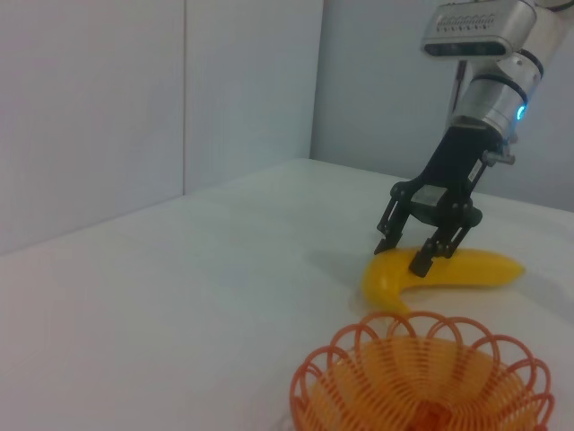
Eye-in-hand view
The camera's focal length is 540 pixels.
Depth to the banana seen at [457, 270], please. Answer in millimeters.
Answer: Its depth is about 529 millimeters.
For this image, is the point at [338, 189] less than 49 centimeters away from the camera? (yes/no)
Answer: no
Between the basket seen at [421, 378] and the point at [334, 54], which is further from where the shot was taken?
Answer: The point at [334, 54] is further.
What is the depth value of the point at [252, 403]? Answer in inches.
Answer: That's 14.0 inches.
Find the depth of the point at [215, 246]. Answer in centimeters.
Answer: 59.4 centimeters.
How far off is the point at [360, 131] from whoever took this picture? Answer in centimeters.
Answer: 100.0 centimeters, roughly.
